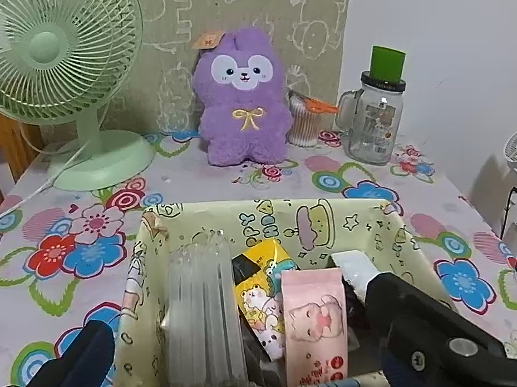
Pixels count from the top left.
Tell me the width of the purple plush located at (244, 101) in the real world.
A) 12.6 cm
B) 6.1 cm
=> A
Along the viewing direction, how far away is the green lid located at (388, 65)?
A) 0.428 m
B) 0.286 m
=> A
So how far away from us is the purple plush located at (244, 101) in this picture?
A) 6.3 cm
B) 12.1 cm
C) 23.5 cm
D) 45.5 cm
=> D
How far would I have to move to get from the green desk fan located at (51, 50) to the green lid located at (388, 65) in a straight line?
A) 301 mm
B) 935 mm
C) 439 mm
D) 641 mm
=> C
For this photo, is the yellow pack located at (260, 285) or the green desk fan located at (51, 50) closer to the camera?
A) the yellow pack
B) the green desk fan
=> A
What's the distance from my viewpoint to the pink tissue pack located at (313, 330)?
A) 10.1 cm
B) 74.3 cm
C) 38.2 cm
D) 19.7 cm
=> D
